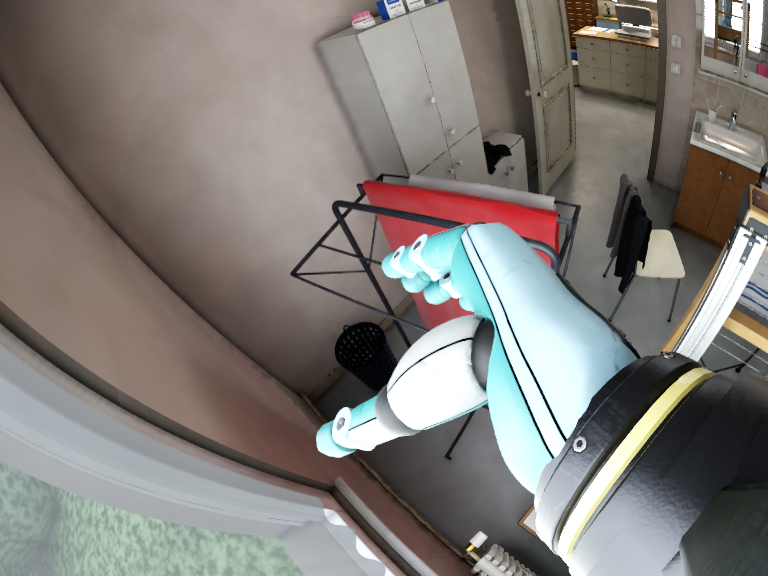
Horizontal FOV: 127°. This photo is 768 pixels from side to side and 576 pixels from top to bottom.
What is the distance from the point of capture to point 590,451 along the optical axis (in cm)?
5.3

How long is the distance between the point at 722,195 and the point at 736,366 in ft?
3.896

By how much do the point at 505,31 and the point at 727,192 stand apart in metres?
1.999

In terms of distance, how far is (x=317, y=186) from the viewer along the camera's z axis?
1642 mm

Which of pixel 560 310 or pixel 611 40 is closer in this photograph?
pixel 560 310

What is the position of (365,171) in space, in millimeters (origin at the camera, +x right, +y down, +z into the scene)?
(-99, -626, 1795)

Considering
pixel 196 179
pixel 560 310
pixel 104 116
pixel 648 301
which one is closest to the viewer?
pixel 560 310

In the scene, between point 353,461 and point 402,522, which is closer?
point 402,522

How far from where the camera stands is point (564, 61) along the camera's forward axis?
87.32 inches

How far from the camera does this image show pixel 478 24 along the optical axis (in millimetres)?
1805

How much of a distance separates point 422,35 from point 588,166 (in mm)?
2459

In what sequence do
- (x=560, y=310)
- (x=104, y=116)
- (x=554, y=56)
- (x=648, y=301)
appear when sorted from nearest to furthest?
(x=560, y=310) < (x=104, y=116) < (x=648, y=301) < (x=554, y=56)

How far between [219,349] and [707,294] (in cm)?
155.0

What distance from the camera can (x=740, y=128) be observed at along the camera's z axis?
1411 mm

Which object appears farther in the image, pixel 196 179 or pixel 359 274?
pixel 359 274

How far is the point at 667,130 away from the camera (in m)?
2.028

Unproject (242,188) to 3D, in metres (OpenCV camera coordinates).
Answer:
(-0.616, -0.433, 1.387)

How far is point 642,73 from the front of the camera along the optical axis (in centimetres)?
298.1

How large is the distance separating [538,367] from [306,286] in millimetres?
1848

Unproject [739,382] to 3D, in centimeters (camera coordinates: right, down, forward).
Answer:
(6.5, 1.7, 3.8)

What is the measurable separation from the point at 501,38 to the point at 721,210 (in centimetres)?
206.4

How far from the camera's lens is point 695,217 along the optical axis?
6.102ft

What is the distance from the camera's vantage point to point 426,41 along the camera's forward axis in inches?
50.28
